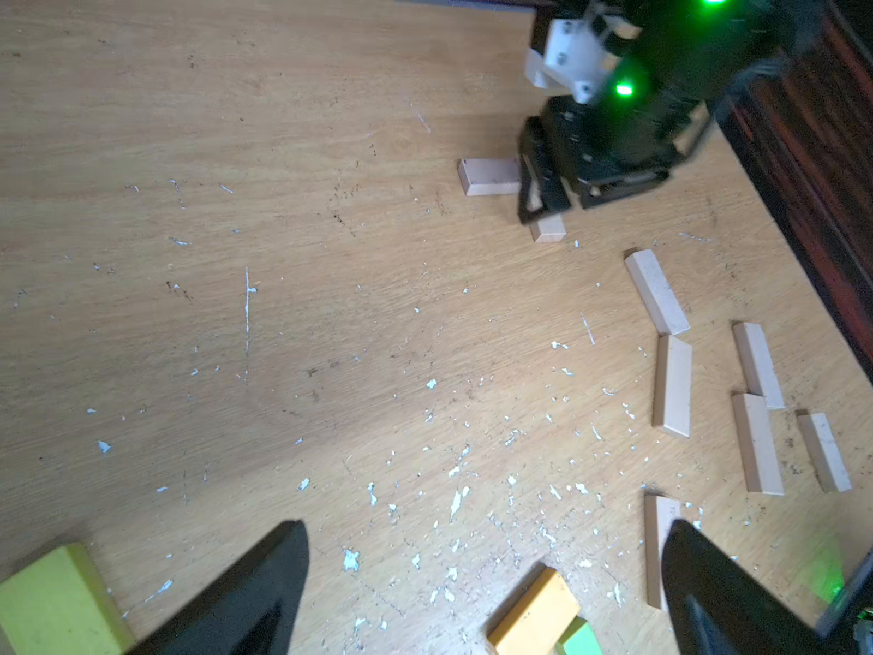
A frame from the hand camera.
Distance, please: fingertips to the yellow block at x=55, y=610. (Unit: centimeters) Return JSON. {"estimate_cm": 22.4}
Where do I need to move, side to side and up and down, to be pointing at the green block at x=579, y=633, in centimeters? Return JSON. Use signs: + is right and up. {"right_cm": 6.9, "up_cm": -19.5}
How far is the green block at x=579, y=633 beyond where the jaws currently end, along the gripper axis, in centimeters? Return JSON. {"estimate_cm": 7.3}
